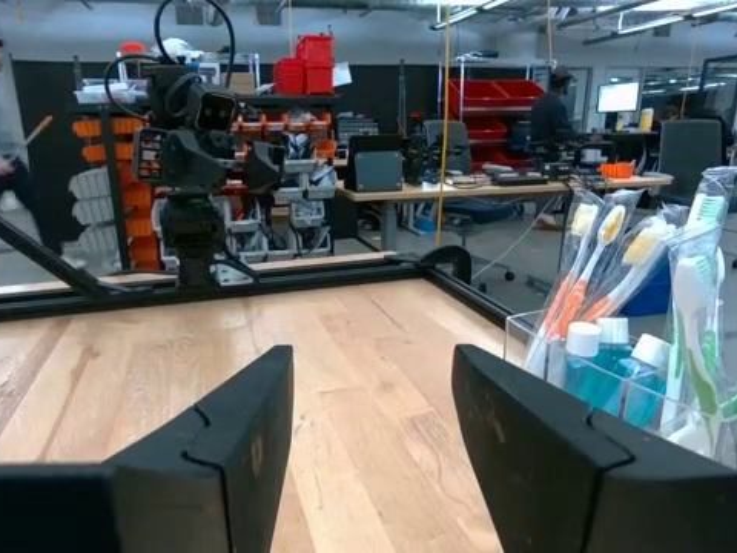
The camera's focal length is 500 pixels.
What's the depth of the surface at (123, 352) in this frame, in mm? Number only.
554
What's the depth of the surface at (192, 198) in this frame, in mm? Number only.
679
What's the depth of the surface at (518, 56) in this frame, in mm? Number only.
5568
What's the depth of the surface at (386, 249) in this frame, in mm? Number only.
2906
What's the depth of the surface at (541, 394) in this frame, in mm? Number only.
81
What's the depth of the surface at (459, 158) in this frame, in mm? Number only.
3329
